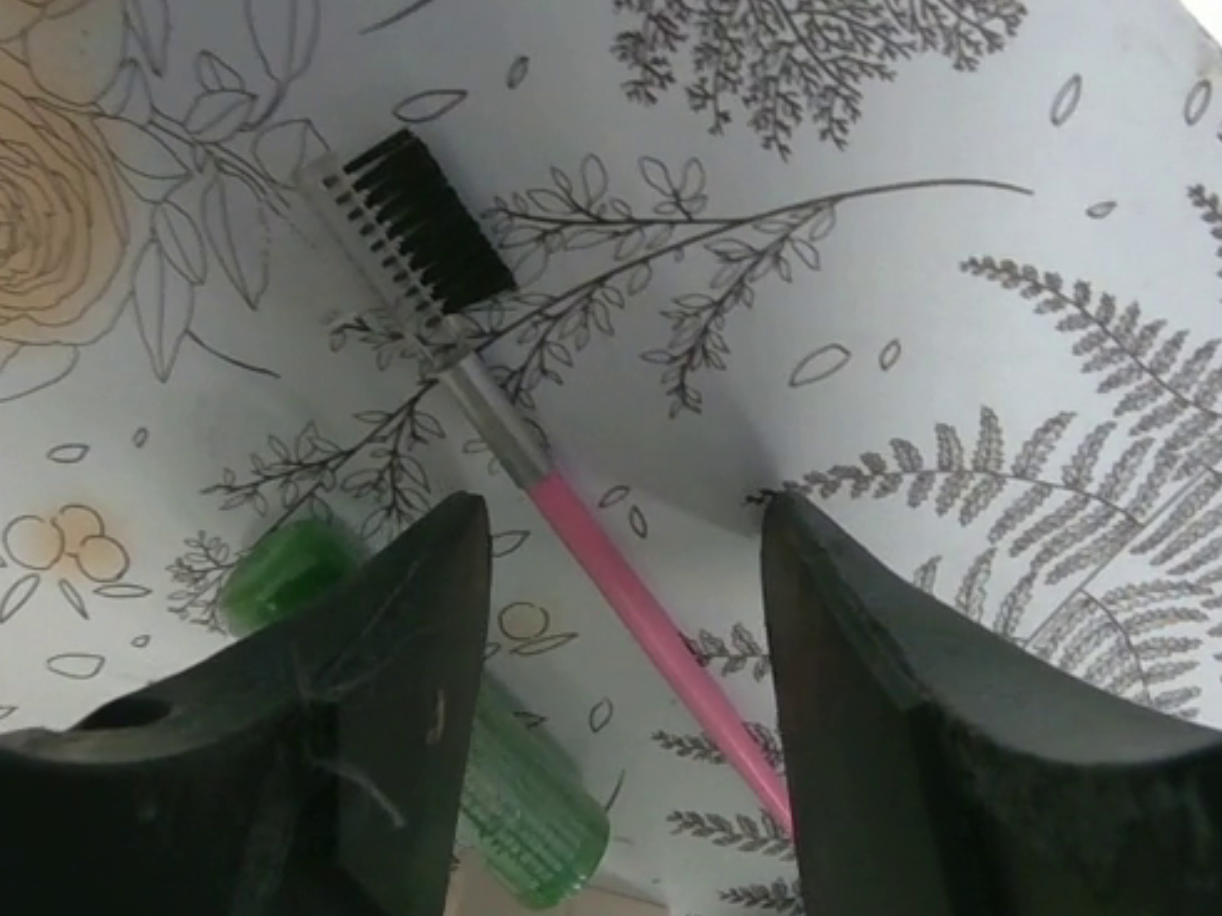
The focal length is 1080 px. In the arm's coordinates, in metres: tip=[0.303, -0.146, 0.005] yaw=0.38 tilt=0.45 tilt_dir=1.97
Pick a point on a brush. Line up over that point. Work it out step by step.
Brush: pixel (404, 227)
Going straight down, the gripper lands at: (624, 505)
Error right in the image: about -0.026 m
Error up in the image: about 0.042 m
Image right, in the arm's axes = (cos(yaw), sin(yaw)) = (cos(0.38), sin(0.38)) = (0.929, 0.371)
Image up, in the arm's axes = (-sin(yaw), cos(yaw)) = (-0.371, 0.929)
Move = error right * image right + error up * image up = -0.026 * (0.929, 0.371) + 0.042 * (-0.371, 0.929) = (-0.040, 0.029) m
Target = tip + move = (0.303, -0.146) + (-0.040, 0.029) = (0.263, -0.117) m
Distance to move = sqrt((-0.040)^2 + 0.029^2) = 0.049 m
Already lined up (within 0.02 m)? 0.049 >= 0.02, so no
